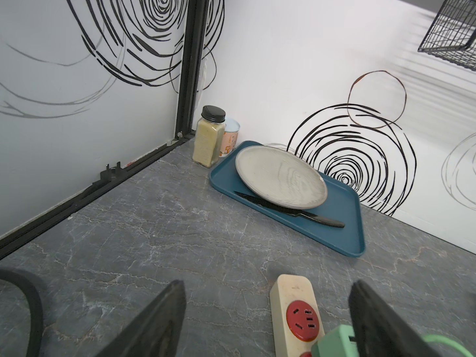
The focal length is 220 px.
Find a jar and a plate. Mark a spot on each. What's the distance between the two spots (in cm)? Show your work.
Jar: at (210, 124), depth ≈ 39.9 cm
Plate: at (276, 174), depth ≈ 47.7 cm
Gap across the image ≈ 15.1 cm
Depth gap = 47.7 − 39.9 = 7.8 cm
Straight-line distance = √(gap across the image² + depth gap²) = √(15.1² + 7.8²) = 17.0 cm
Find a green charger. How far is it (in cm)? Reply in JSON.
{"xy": [337, 344], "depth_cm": 17.9}
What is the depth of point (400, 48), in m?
0.434
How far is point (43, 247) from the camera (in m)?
0.233
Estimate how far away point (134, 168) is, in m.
0.395
